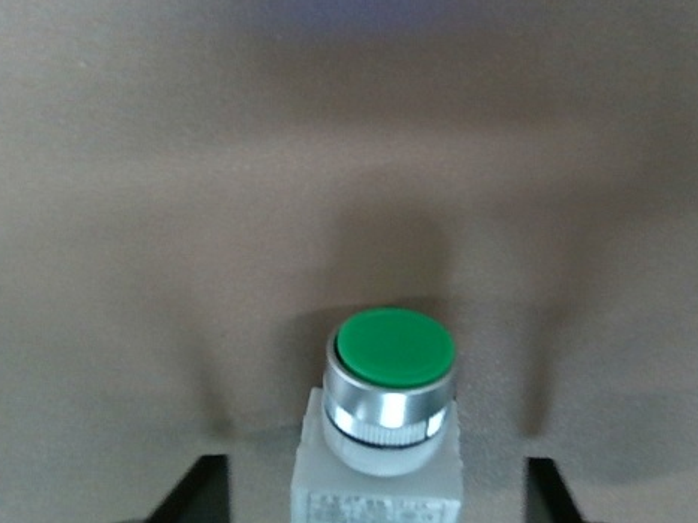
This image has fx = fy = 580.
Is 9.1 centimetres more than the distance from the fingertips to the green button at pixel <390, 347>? Yes.
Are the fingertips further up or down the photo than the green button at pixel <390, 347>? Down.
